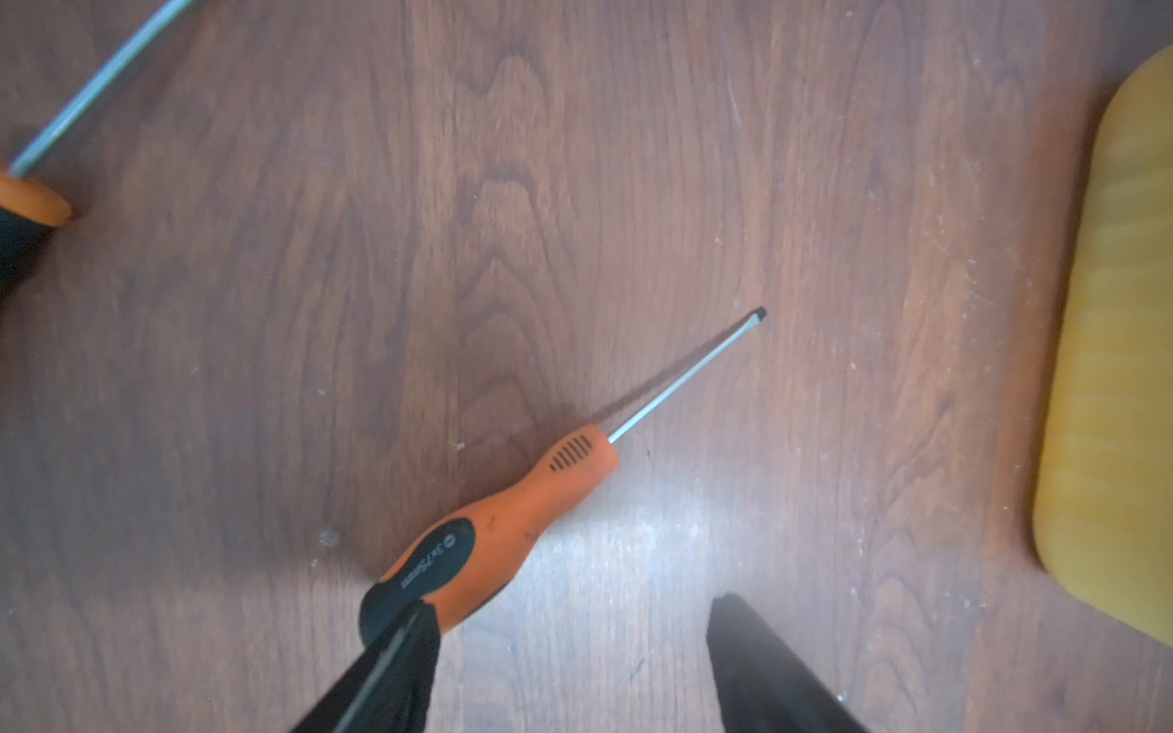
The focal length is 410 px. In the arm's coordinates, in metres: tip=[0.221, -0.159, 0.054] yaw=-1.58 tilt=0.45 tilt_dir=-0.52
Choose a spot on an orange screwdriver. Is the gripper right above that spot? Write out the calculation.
Orange screwdriver: pixel (458, 566)
Going straight down, the gripper lands at: (547, 526)
Gap right in the image ≈ -0.027 m
Gap up in the image ≈ 0.004 m
Image right, in the arm's axes = (cos(yaw), sin(yaw)) = (cos(-1.58), sin(-1.58)) = (-0.009, -1.000)
Image up, in the arm's axes = (-sin(yaw), cos(yaw)) = (1.000, -0.009)
Move = gap right × image right + gap up × image up = -0.027 × (-0.009, -1.000) + 0.004 × (1.000, -0.009) = (0.004, 0.027) m
Goal = tip + move = (0.221, -0.159) + (0.004, 0.027) = (0.225, -0.132) m
Length of the move = √(0.004² + 0.027²) = 0.027 m
Lined up (within 0.02 m)? 0.027 ≥ 0.02, so no
